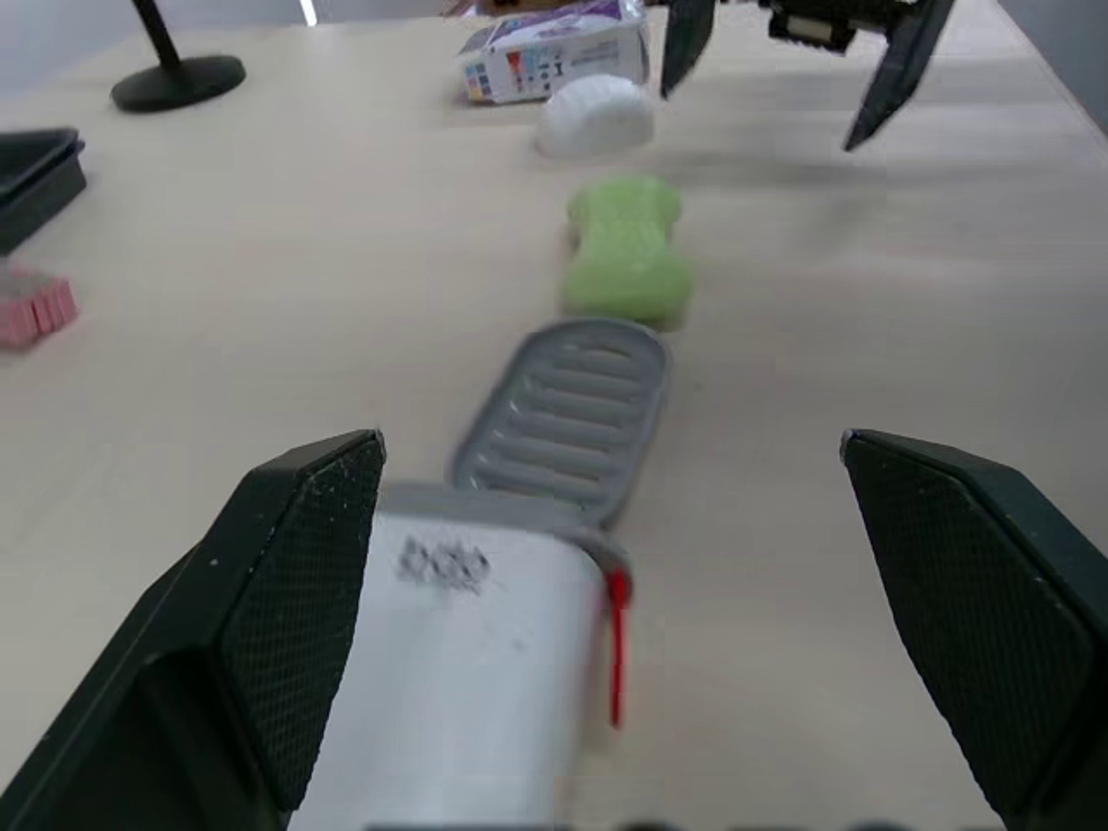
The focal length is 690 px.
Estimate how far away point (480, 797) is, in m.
0.121
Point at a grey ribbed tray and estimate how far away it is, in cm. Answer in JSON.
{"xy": [570, 409], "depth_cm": 23.3}
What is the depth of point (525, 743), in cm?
12.9
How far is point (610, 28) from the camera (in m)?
0.400
